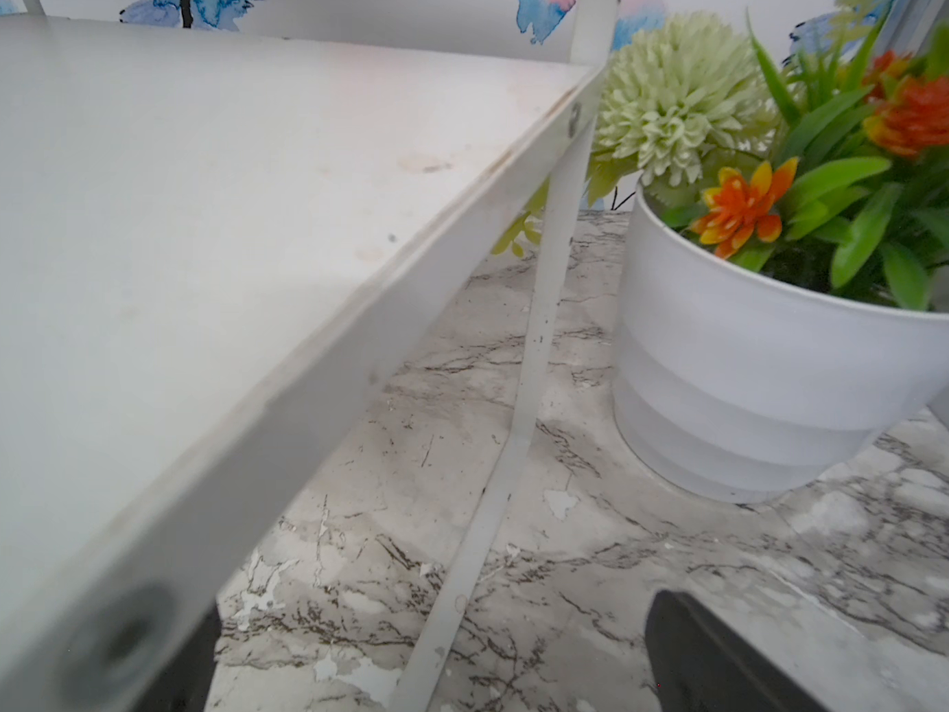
Give the along-axis distance from the fingertip plane to the potted plant at (928, 190). Roughly is fine. Tell me briefly.
84 mm or so.

Relative to the hand, does the potted plant at (928, 190) fall on the left or right? Tell me briefly.
My answer: right.

image from the wrist: is it up or down to get on the potted plant at (928, 190)
Answer in a sentence.
That's a move up.

